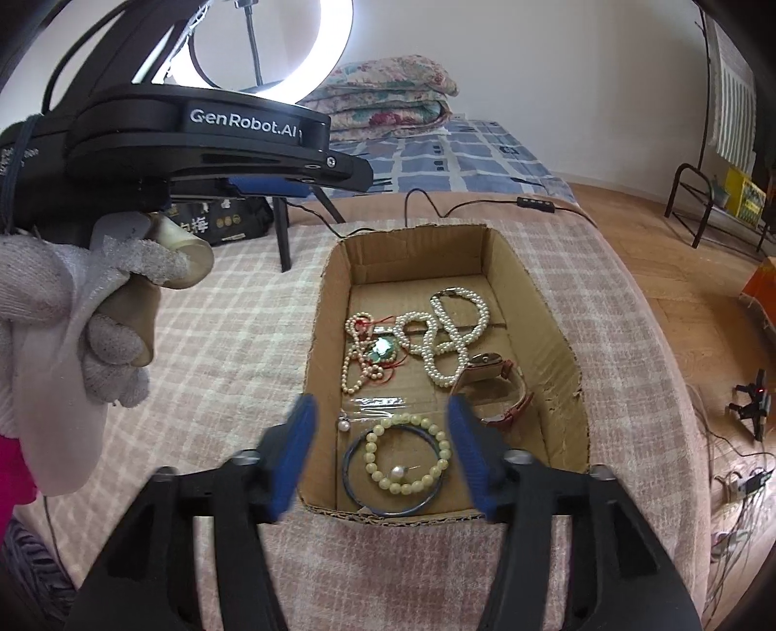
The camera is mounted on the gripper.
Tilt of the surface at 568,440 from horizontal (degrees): 88 degrees
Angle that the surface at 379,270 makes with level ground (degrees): 76 degrees
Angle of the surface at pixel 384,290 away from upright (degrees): 87 degrees
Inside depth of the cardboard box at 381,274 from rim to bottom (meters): 0.054 m
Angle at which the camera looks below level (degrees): 45 degrees
